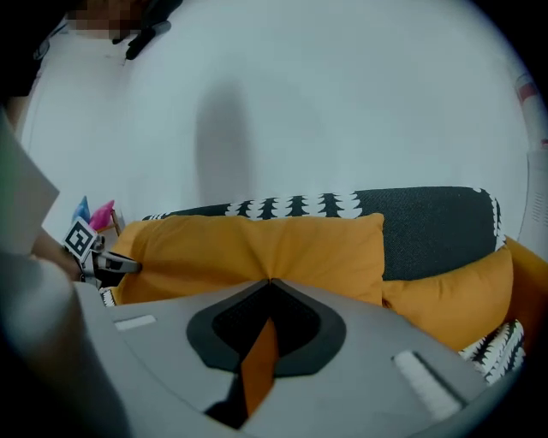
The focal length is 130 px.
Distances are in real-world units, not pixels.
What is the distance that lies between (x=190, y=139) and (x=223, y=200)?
0.841 ft

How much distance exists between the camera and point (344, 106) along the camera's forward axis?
0.671 ft

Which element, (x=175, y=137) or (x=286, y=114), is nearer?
(x=286, y=114)

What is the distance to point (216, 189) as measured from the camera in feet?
1.220

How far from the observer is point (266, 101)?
9.98 inches

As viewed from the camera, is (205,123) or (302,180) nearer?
(302,180)

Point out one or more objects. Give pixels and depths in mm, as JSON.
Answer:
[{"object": "wall", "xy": [342, 103], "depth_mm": 204}]

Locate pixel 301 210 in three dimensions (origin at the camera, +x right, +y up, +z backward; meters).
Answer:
(0.053, 0.012, -0.254)

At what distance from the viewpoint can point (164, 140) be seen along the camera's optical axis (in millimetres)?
413

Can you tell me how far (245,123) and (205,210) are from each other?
274 millimetres

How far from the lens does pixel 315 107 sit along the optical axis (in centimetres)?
22.5

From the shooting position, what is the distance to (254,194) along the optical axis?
331 mm

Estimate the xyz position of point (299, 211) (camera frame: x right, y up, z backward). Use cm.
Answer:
(4.7, 0.9, -25.3)

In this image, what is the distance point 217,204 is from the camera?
376mm

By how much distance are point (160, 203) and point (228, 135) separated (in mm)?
529

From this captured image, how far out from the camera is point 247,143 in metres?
0.300

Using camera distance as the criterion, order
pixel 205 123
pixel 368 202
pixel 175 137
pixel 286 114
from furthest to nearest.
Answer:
pixel 175 137 → pixel 205 123 → pixel 286 114 → pixel 368 202

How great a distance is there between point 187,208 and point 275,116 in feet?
1.450
